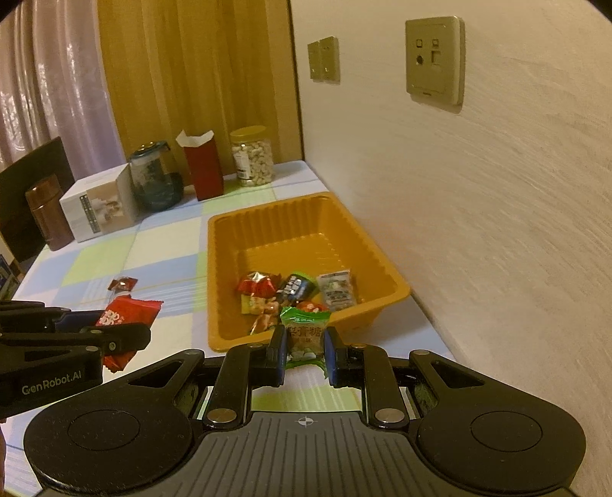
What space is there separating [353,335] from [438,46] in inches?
12.67

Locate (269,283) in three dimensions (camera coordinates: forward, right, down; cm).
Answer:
(37.4, -4.5, 2.4)

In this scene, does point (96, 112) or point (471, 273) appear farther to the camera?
point (96, 112)

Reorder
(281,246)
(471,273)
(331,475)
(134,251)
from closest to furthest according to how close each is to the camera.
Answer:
(331,475) → (471,273) → (281,246) → (134,251)

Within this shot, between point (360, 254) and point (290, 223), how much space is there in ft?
0.51

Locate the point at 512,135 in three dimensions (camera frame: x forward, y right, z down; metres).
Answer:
(0.152, 0.153, -0.095)

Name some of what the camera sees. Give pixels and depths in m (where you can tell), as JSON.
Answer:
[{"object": "brown flask", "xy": [48, 212]}, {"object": "green-and-clear candy packet", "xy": [303, 332]}, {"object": "orange plastic tray", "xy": [397, 283], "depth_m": 0.296}]

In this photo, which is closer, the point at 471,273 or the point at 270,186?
the point at 471,273

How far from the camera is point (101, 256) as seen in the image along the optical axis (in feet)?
1.75

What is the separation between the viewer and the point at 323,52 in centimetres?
42.8

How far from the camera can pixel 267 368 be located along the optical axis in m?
0.09

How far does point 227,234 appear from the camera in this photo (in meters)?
0.46

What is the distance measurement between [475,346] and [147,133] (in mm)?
833

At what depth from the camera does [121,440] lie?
1.65 inches

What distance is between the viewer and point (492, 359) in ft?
0.74

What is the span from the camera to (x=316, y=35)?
1.438ft

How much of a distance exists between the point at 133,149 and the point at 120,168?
7.7 centimetres

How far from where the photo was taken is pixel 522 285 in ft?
0.59
